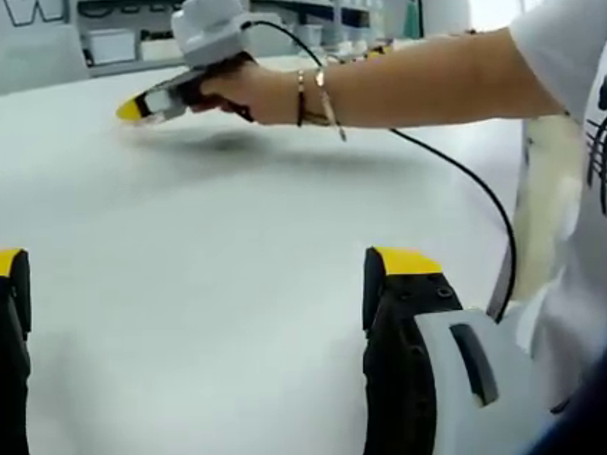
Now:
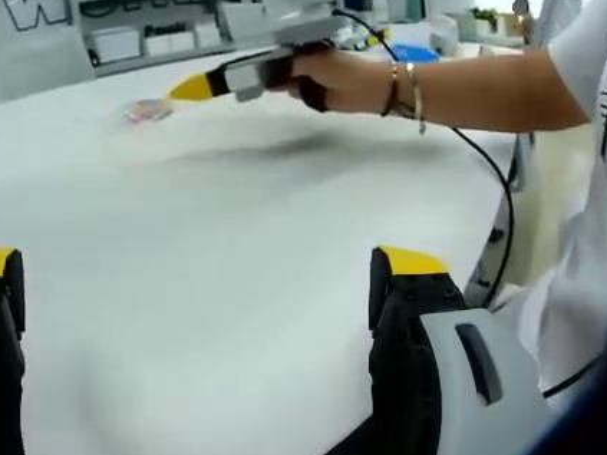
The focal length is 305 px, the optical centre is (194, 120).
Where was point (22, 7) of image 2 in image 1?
[20, 3]
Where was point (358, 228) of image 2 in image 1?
[376, 243]
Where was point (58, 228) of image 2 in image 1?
[51, 233]
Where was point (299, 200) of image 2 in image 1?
[313, 212]
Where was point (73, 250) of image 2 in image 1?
[69, 258]
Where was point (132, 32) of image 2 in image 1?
[128, 35]
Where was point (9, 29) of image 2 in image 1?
[5, 23]
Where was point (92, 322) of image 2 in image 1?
[93, 342]
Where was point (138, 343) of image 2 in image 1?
[148, 368]
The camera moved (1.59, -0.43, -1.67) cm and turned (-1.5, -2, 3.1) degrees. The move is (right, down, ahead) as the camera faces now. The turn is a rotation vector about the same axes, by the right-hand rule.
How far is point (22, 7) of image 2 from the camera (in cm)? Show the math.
In image 1: (20, 3)
Lens distortion: too large to triangulate
Depth by eye ≈ 224.1 cm
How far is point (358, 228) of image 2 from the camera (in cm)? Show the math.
In image 1: (376, 243)
Lens distortion: too large to triangulate
Depth by eye ≈ 16.5 cm
